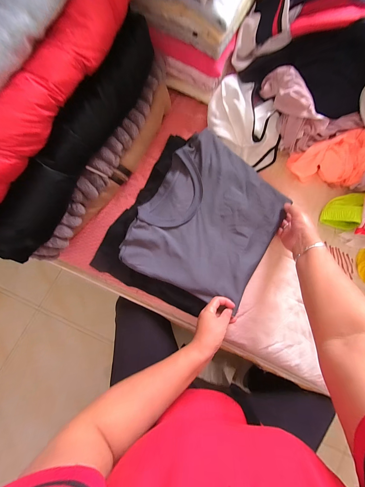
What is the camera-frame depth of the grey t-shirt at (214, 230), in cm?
49.0
